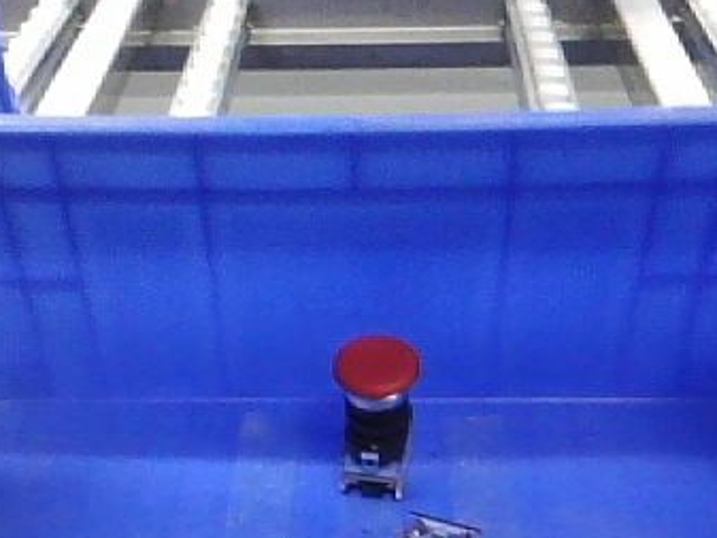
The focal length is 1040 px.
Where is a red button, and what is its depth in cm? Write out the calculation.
Location: (377, 366)
Endpoints: (335, 366), (420, 366)
Size in the image = 420 - 335 = 85 px
Real size ≈ 3.7 cm
Depth = focal length * real size / size in the image = 1040 * 3.7 / 85 = 45.3 cm
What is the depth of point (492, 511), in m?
0.49
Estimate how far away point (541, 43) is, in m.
0.96
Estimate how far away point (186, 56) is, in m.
1.07
